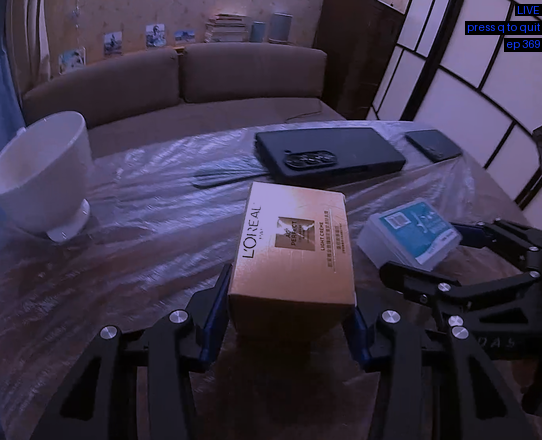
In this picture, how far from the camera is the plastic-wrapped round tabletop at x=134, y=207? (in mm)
about 160 mm
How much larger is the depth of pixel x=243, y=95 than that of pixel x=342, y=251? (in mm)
about 1221 mm
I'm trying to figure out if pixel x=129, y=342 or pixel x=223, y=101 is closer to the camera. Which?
pixel x=129, y=342
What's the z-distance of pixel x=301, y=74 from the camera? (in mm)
about 1357 mm
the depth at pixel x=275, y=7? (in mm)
about 1200 mm
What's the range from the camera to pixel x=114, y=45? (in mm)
about 917 mm
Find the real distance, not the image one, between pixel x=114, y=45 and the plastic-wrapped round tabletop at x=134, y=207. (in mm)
about 1490 mm
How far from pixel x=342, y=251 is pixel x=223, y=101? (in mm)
about 1416 mm
